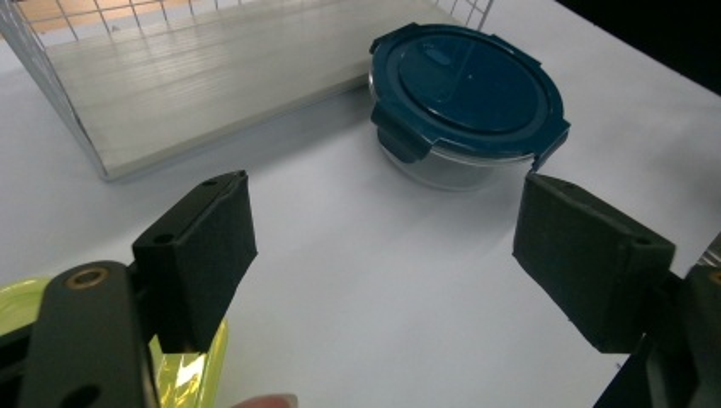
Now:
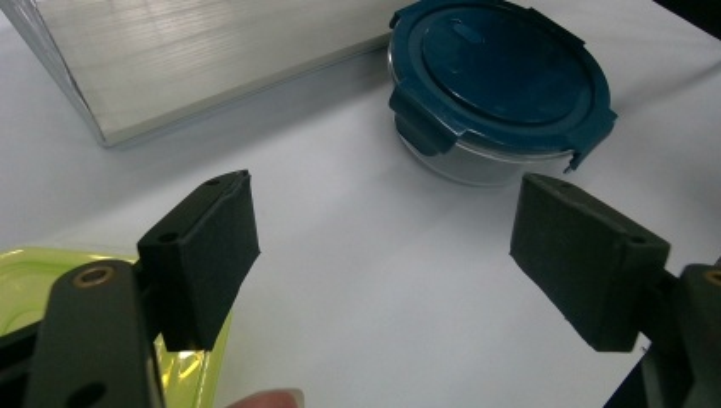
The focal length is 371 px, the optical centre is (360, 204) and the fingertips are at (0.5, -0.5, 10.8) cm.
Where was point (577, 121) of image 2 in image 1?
[536, 129]
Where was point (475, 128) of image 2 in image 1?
[447, 137]
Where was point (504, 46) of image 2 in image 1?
[470, 66]
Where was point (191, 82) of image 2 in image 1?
[189, 119]
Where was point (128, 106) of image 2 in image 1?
[129, 142]
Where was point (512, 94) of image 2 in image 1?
[479, 107]
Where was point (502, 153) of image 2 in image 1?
[473, 158]
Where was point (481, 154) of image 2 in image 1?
[454, 160]
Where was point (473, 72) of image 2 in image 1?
[444, 89]
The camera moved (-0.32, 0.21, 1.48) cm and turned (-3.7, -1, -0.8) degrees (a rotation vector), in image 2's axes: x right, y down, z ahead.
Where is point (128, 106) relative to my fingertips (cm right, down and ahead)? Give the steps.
Match in image 1: (129, 142)
Lens distortion: small
With the camera's turn undone = (129, 142) rotated by (3.7, 1, 0.8) degrees = (136, 115)
Shift in y = 115 − 106 = 9 px, too small to triangulate
Depth ≈ 24.8 cm
Right of the camera ≈ -15.7 cm
Down from the camera ≈ -6.6 cm
Offset = (right, down, depth) − fingertips = (-15.7, -6.6, 24.8) − (0.5, -0.5, 10.8) = (-16.2, -6.1, 14.0) cm
Is that point where the fingertips would close? no
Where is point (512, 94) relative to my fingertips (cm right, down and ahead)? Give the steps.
Match in image 1: (479, 107)
Lens distortion: too large to triangulate
Depth ≈ 22.4 cm
Right of the camera = (x − centre x) × depth / focal length = (512 − 360) × 22.4 / 371 = 9.2 cm
Down from the camera = (y − centre y) × depth / focal length = (94 − 204) × 22.4 / 371 = -6.6 cm
Offset = (right, down, depth) − fingertips = (9.2, -6.6, 22.4) − (0.5, -0.5, 10.8) = (8.7, -6.1, 11.6) cm
Is that point where the fingertips would close? no
